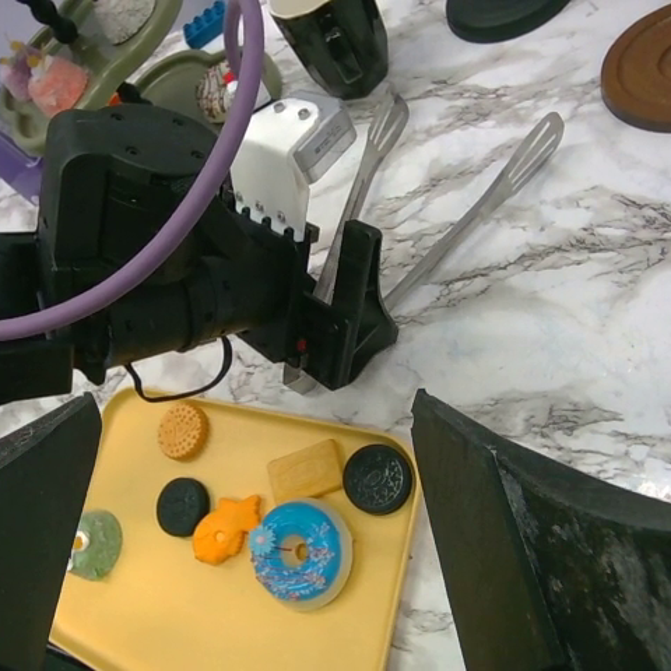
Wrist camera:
Distance the end effector must still advance to draw level with the orange fish biscuit @ column 218, row 538? No need to be exact.

66 millimeters

Moving forward 48 millimeters along where it's aimed, does the hand stay short of the yellow tray @ column 168, row 611? (yes/no)

no

Quick one: lateral offset from the jaws to the blue doughnut? No need to be exact.

26 millimeters to the right

In this wrist-cam shot, is the yellow tray @ column 168, row 611 right of the fingers? (yes/no)

no

